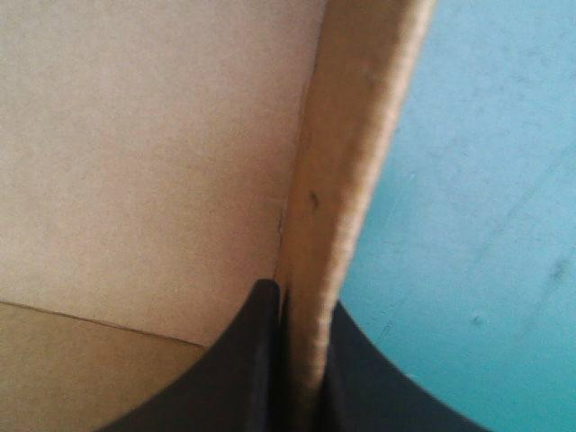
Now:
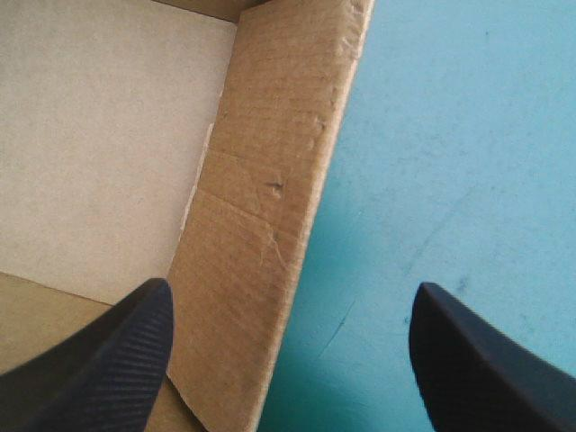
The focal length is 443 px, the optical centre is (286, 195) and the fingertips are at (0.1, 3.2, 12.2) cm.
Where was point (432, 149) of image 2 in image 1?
[528, 73]
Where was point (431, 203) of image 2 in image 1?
[521, 157]
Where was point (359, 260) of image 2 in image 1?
[412, 243]
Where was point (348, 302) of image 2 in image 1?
[396, 301]
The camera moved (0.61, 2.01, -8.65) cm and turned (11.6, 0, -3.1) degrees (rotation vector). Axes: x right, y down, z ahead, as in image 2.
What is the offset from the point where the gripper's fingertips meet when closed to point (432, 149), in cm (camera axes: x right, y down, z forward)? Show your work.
In image 1: (528, 73)
Lens distortion: small
Corrected for the turn = (528, 73) rotated by (-11.6, 0, 3.1) degrees = (524, 178)
Parallax in x = 524 − 432 = 92 px
Pixels from centre = 524 − 286 = 238 px
Depth = (focal length × move right − pixels from centre × move ahead) ÷ parallax = (443 × 0.61 − 238 × (-8.65)) ÷ 92 = (270.23 − (-2058.7)) ÷ 92 = 2328.93 ÷ 92 = 25.3 cm
Right of the camera = (x − centre x) × depth ÷ focal length = (432 − 286) × 25.3 ÷ 443 = 8.3 cm
Down from the camera = (y − centre y) × depth ÷ focal length = (149 − 195) × 25.3 ÷ 443 = -2.6 cm
From the fingertips = (right, down, depth) − fingertips = (8.3, -2.6, 25.3) − (0.1, 3.2, 12.2) = (8.2, -5.8, 13.1) cm
Between the fingers? no
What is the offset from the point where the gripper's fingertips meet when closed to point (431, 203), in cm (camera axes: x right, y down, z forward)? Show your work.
In image 1: (521, 157)
Lens distortion: small
Corrected for the turn = (521, 157) rotated by (-11.6, 0, 3.1) degrees = (522, 260)
Parallax in x = 522 − 431 = 91 px
Pixels from centre = 522 − 286 = 236 px
Depth = (focal length × move right − pixels from centre × move ahead) ÷ parallax = (443 × 0.61 − 236 × (-8.65)) ÷ 91 = (270.23 − (-2041.4)) ÷ 91 = 2311.63 ÷ 91 = 25.4 cm
Right of the camera = (x − centre x) × depth ÷ focal length = (431 − 286) × 25.4 ÷ 443 = 8.3 cm
Down from the camera = (y − centre y) × depth ÷ focal length = (203 − 195) × 25.4 ÷ 443 = 0.5 cm
From the fingertips = (right, down, depth) − fingertips = (8.3, 0.5, 25.4) − (0.1, 3.2, 12.2) = (8.2, -2.7, 13.2) cm
Between the fingers? no
